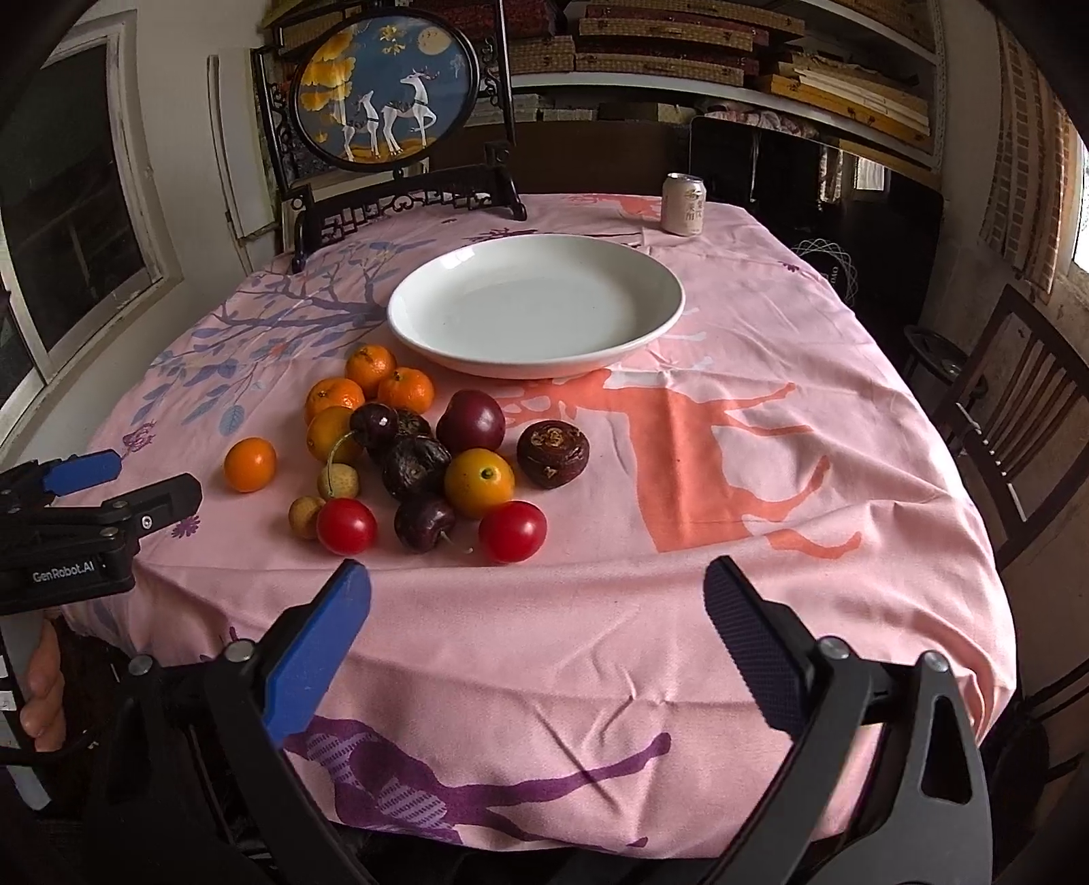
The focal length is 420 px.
### Let's figure out how wide the dark wrinkled fruit at (553, 450) is. Tell me briefly.
It's about 3.8 cm across.

### how far between the white plate at (535, 306) and the can at (682, 192)
Tell me briefly.
Around 33.2 cm.

### When you look at this picture and think about how far things are from the camera, which would you say is nearer, the white plate or the orange at (251, 459)? Tell me briefly.
the orange

